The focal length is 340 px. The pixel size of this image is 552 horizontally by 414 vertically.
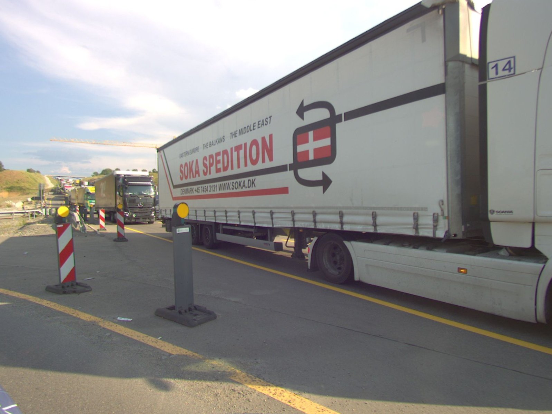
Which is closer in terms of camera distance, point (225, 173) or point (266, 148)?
point (266, 148)

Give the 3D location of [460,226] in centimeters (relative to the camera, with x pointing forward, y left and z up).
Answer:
(481, -248, -25)

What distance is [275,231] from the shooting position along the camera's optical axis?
8.51 metres

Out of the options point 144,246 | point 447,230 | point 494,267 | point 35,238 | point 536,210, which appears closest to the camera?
point 536,210

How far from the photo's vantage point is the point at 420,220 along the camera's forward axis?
4.78m

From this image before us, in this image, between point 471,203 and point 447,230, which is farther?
point 471,203

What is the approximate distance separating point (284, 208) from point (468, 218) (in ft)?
12.0

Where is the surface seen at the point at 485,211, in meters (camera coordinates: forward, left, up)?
(5.06, -2.95, -0.06)

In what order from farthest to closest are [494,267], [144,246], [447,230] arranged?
[144,246] → [447,230] → [494,267]

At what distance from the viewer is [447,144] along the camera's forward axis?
4631 millimetres

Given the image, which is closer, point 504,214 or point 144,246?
point 504,214

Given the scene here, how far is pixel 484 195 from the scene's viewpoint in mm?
5019

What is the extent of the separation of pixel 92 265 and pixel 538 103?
30.6 feet

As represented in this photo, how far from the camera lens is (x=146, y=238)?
15.6 metres

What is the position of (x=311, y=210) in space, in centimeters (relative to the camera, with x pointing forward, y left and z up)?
(658, -65, -6)

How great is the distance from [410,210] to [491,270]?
1189mm

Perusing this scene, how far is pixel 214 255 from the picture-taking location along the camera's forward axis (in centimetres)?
1020

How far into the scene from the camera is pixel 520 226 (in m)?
3.97

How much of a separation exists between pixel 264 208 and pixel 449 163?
426 centimetres

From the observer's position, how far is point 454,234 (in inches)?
185

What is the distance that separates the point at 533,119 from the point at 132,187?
2481 centimetres

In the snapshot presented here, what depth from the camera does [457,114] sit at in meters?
4.70

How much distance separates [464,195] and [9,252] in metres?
13.9
